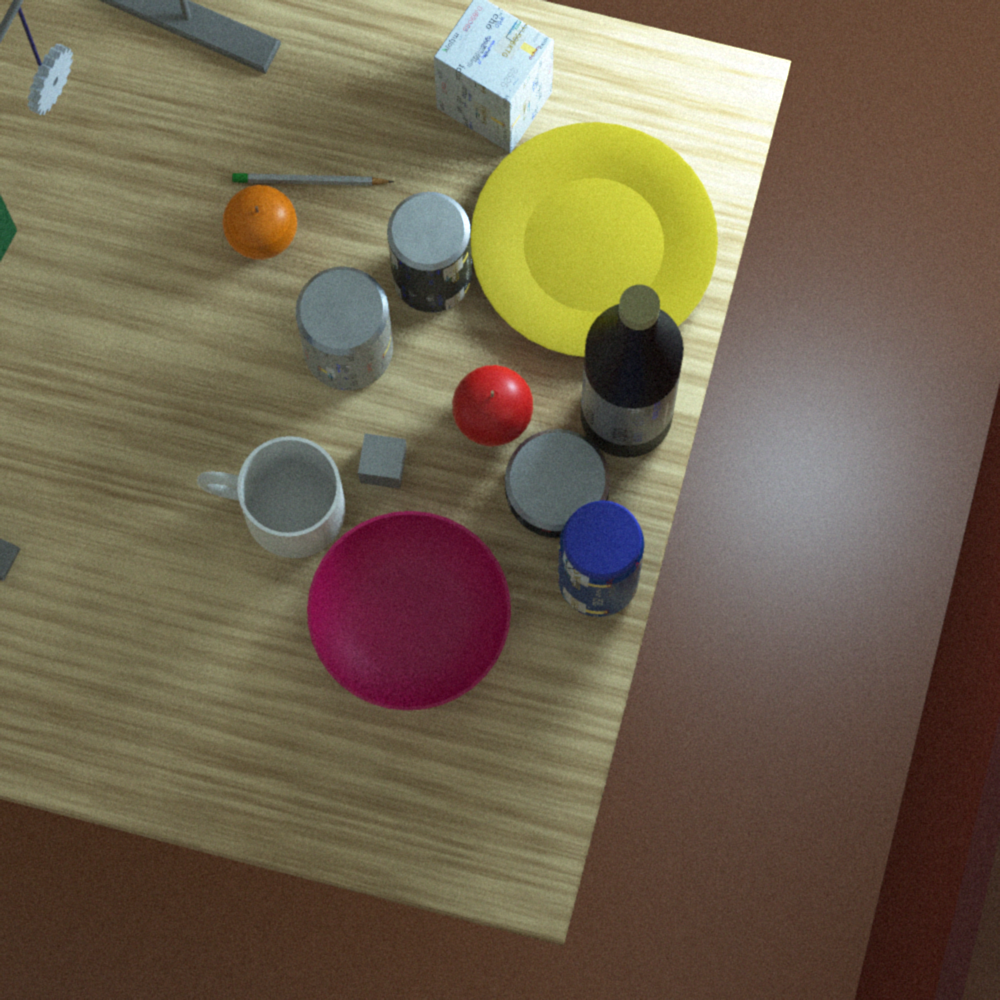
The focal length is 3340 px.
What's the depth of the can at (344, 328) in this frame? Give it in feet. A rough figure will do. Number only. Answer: 9
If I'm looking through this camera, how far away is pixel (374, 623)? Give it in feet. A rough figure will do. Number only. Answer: 9
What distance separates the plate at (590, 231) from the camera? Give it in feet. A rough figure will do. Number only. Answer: 9
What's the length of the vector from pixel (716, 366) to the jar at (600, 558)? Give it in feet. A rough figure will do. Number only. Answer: 3
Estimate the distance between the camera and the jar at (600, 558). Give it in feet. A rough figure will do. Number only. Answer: 8
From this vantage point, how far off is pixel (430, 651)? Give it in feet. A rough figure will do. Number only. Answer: 9
